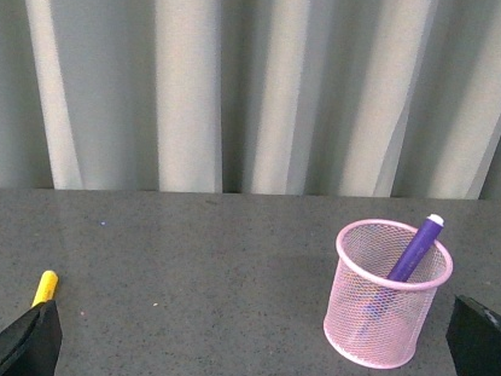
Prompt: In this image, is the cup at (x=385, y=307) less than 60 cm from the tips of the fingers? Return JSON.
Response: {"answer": true}

